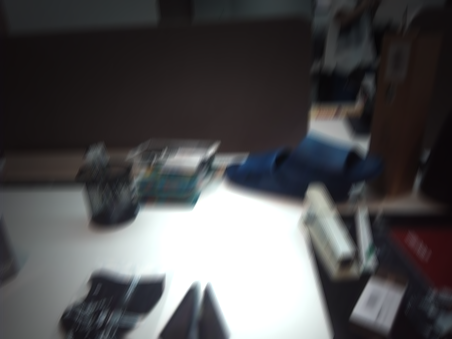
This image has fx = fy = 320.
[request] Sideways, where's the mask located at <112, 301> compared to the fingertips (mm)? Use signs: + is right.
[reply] -141
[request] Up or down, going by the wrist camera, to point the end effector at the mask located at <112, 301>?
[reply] down
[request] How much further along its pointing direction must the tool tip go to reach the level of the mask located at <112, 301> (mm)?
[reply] 190
